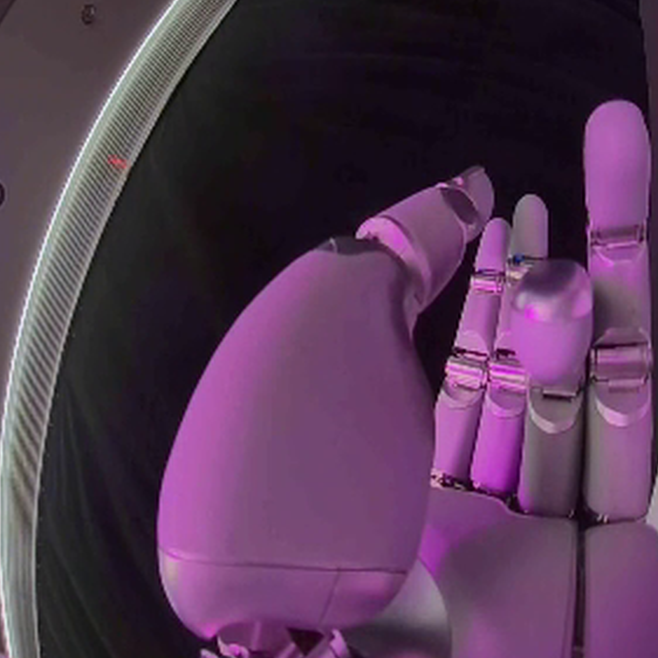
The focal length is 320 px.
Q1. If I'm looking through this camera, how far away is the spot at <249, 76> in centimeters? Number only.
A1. 87.7

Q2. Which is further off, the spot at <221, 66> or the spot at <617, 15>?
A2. spot at <221, 66>

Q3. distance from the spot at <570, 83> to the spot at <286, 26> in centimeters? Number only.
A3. 85.5

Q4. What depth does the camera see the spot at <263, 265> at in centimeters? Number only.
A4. 70.3

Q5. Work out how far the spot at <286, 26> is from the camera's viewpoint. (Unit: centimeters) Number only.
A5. 86.4

